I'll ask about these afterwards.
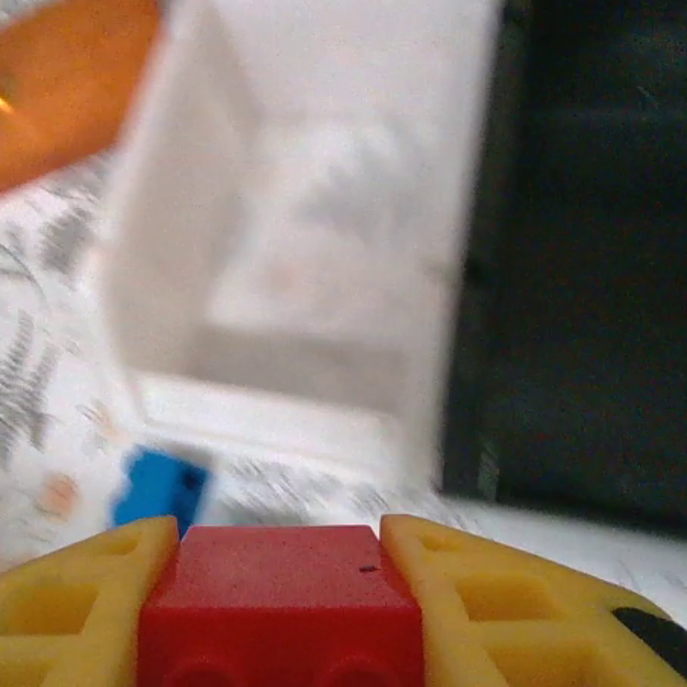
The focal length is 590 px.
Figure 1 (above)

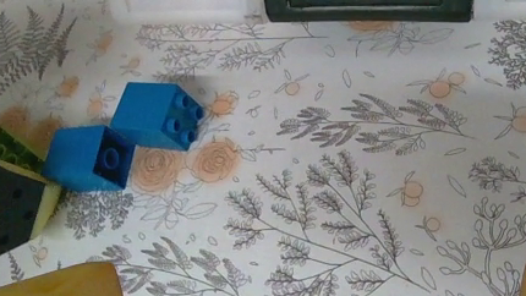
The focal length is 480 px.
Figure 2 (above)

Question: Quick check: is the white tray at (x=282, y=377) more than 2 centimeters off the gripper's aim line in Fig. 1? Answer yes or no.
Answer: yes

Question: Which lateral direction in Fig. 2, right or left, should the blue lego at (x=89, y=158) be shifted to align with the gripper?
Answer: right

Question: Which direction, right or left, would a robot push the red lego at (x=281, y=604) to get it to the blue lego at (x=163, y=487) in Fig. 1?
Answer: left

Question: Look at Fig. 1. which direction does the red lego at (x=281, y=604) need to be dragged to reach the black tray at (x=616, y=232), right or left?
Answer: right

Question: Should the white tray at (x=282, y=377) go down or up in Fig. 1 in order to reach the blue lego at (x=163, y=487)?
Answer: down

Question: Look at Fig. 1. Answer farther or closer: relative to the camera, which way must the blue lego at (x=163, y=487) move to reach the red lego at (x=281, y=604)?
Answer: closer

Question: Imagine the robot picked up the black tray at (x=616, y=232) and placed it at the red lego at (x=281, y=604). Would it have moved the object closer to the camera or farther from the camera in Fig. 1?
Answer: closer

